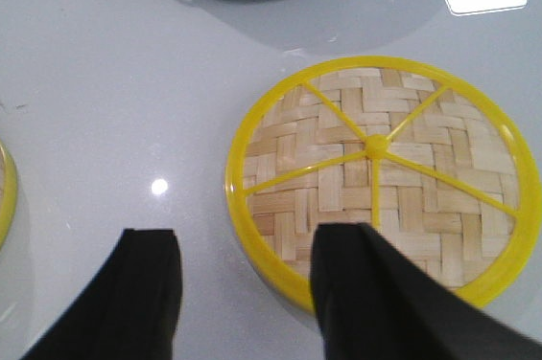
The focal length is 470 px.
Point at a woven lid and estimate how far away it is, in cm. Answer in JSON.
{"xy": [386, 143], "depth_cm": 32.5}
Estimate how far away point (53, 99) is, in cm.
45.4
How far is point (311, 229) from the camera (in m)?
0.315
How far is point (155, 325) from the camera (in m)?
0.077
